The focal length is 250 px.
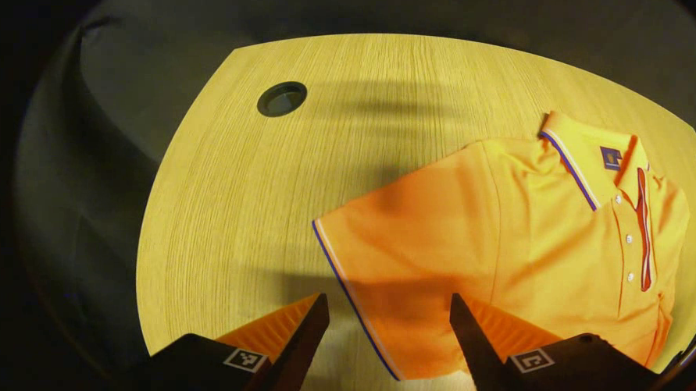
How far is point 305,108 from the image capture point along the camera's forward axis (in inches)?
9.66

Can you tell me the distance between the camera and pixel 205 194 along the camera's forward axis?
0.23 m

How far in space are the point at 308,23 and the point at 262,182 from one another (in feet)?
0.89

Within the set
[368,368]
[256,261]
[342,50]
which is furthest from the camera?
[342,50]

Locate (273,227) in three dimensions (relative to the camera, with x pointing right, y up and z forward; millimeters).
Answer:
(-64, -30, 202)

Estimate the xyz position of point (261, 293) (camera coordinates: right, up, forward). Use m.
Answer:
(-0.074, -0.090, 0.183)

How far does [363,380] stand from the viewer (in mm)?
144

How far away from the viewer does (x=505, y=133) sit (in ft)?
0.66

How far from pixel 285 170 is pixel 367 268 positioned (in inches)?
4.70

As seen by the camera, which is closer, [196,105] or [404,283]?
[404,283]

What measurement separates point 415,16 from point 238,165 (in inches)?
11.96

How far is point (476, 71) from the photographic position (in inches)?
9.30

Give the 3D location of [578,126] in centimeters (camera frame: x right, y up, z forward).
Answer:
(24.9, 8.8, 17.7)

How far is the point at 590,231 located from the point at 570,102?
19.7cm

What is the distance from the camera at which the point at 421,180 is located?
0.19 metres

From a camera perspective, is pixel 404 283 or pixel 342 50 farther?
pixel 342 50

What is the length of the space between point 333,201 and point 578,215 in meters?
0.22

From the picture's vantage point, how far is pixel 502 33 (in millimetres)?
227

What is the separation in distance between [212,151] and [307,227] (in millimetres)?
152

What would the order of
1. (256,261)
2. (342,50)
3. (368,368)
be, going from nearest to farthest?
(368,368), (256,261), (342,50)

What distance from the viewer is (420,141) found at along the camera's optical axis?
210 millimetres

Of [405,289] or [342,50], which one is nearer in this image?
[405,289]

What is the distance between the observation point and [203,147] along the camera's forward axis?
0.25 metres
